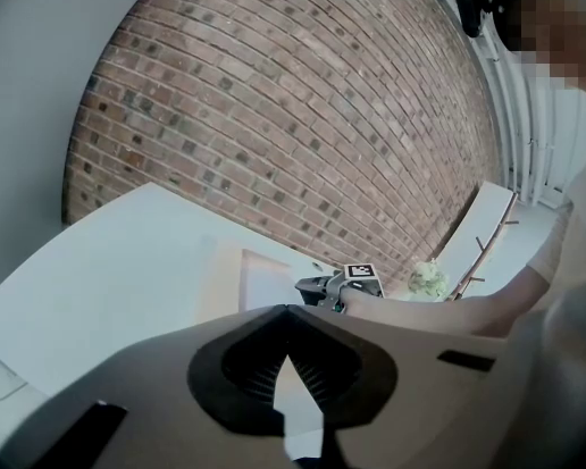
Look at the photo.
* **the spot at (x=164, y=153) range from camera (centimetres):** 44.4
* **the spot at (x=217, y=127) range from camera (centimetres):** 45.9
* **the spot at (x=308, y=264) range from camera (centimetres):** 72.4
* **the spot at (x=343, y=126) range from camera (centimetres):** 56.3
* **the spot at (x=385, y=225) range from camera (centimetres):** 87.9
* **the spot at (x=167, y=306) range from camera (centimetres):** 23.8
